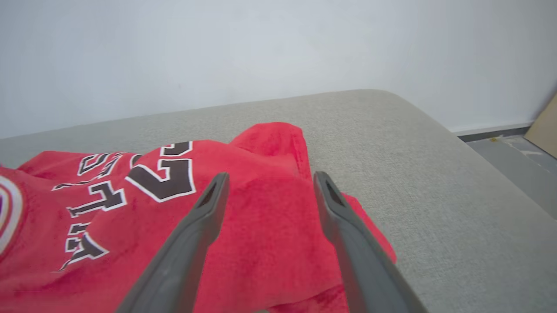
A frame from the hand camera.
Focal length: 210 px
Report the depth value at the grey floor near (513, 157). A rough figure will do.
72 cm
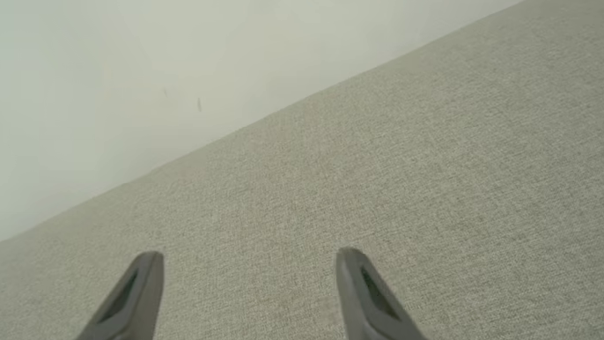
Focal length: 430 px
Report the depth value at the surface at (448, 178). A rough figure will do.
26 cm
